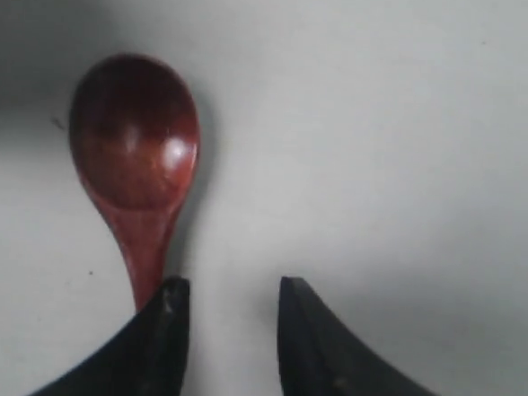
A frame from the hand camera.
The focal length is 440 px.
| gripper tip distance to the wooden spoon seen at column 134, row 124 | 6 cm |
